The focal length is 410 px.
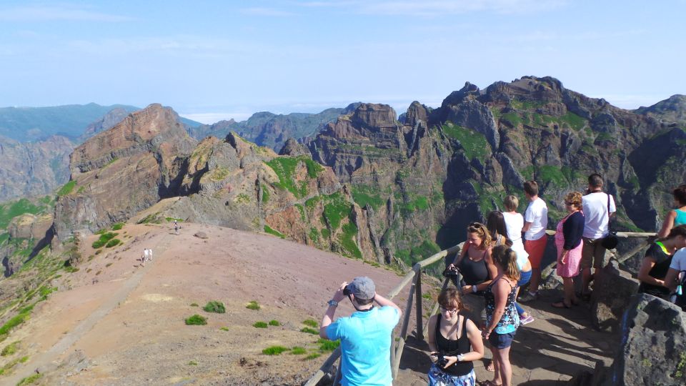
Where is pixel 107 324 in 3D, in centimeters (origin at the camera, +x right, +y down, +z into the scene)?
(-1224, 685, 2120)

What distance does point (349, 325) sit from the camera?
570 cm

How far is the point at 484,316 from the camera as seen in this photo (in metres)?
8.84

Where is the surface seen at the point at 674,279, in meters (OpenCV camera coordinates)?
(5.88, 1.53, 7.23)

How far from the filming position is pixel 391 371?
6949 millimetres

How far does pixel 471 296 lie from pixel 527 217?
2971 millimetres

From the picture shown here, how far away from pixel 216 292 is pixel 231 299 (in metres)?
1.18

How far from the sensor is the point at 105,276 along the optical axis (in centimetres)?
3039

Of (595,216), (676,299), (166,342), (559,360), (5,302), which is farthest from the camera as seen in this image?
(5,302)

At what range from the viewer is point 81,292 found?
93.0 feet

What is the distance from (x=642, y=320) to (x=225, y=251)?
3563cm

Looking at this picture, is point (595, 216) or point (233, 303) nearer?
point (595, 216)

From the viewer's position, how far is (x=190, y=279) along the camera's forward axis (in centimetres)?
2788

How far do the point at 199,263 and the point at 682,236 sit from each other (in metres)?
30.6

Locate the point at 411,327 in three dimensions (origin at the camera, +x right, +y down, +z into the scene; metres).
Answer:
(4.20, 8.29, 25.09)

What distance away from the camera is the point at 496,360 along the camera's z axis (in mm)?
7414

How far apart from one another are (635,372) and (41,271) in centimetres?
6483

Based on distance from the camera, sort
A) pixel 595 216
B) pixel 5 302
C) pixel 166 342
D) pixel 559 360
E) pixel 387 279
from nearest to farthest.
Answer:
pixel 559 360, pixel 595 216, pixel 166 342, pixel 5 302, pixel 387 279

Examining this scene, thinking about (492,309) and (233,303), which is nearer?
(492,309)

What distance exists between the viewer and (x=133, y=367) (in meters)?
15.2

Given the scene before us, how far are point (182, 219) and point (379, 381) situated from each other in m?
58.3

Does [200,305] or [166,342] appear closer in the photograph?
[166,342]

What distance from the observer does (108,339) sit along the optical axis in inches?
754
